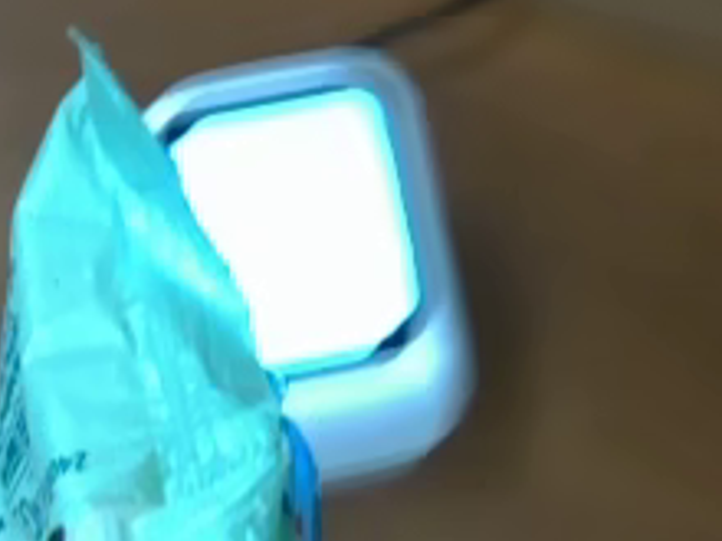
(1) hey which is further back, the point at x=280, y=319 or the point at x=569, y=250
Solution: The point at x=569, y=250, by depth.
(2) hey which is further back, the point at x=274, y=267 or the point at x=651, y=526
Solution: The point at x=651, y=526, by depth.
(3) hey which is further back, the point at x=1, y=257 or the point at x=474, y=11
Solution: The point at x=474, y=11, by depth.
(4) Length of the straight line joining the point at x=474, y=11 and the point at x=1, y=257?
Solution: Close to 213 millimeters.
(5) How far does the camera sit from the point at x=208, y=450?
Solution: Maybe 84 millimeters.
